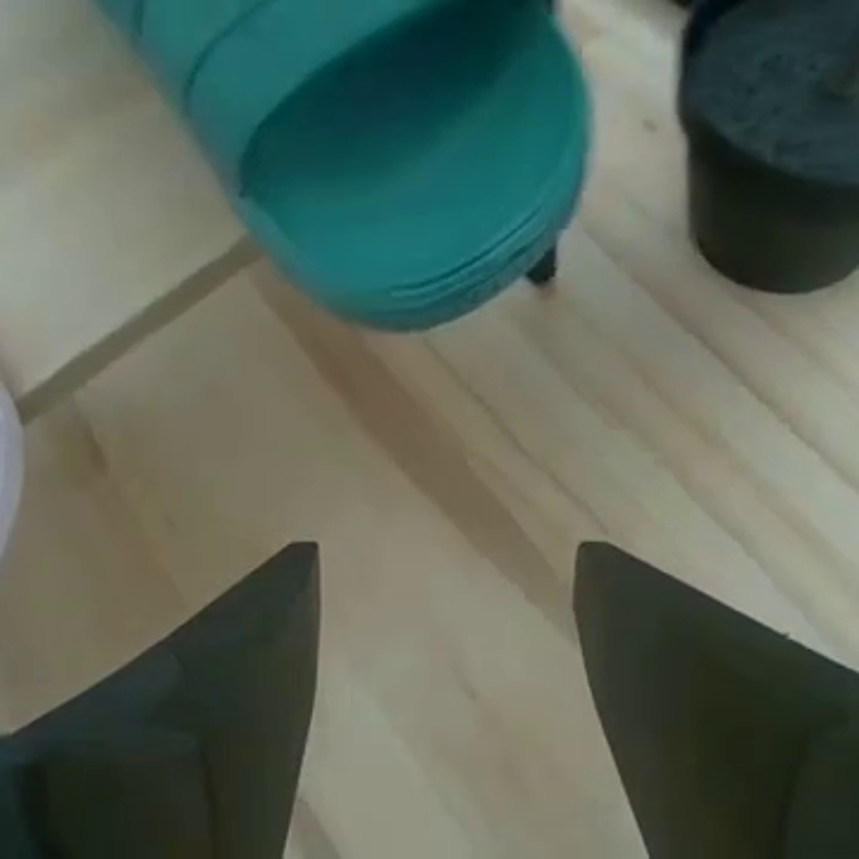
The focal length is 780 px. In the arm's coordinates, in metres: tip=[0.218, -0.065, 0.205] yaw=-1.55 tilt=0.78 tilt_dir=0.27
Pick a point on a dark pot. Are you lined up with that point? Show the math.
Dark pot: at (845, 120)
Where the gripper would land if it went straight down: (538, 691)
Offset right in the picture ~ 0.129 m
Offset up in the picture ~ 0.191 m
Picture right, in the arm's axes = (cos(yaw), sin(yaw)) = (cos(-1.55), sin(-1.55)) = (0.021, -1.000)
Picture up, in the arm's axes = (-sin(yaw), cos(yaw)) = (1.000, 0.021)
Move = offset right * picture right + offset up * picture up = 0.129 * (0.021, -1.000) + 0.191 * (1.000, 0.021) = (0.194, -0.125) m
New position = tip + move = (0.218, -0.065) + (0.194, -0.125) = (0.412, -0.190) m
Distance to move = sqrt(0.194**2 + (-0.125)**2) = 0.231 m
Lined up (within 0.02 m)? 0.231 >= 0.02, so no
